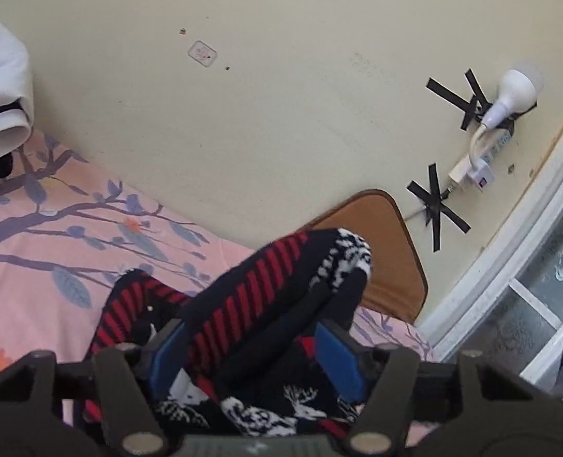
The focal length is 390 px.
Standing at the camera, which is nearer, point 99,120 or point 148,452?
point 148,452

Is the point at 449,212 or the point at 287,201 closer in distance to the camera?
the point at 287,201

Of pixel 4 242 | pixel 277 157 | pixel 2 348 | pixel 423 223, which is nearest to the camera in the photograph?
pixel 2 348

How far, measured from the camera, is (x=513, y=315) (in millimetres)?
745

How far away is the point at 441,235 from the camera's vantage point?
0.741m

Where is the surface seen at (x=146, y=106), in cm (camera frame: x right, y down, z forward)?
(-17.0, -15.7, 45.5)

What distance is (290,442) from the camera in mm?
59

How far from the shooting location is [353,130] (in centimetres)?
56.7

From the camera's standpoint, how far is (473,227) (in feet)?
2.512

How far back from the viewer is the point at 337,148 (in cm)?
57.3

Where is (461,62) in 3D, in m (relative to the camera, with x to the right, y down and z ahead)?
(0.313, -0.285, 0.571)

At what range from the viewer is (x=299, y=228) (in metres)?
0.618

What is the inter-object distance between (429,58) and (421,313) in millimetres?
556

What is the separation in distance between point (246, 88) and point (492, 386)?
0.475 m

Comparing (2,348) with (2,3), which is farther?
(2,3)

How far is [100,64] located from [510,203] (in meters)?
0.849

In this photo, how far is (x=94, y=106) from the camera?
0.430m

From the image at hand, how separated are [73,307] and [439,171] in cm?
62.6

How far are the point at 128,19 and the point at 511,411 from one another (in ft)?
1.634

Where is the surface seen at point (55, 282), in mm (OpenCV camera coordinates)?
(-166, 39, 249)

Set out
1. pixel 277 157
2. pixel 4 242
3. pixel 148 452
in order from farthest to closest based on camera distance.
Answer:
pixel 277 157 > pixel 4 242 > pixel 148 452

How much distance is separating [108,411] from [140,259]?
31.8 cm

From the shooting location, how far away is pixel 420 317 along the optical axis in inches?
33.31
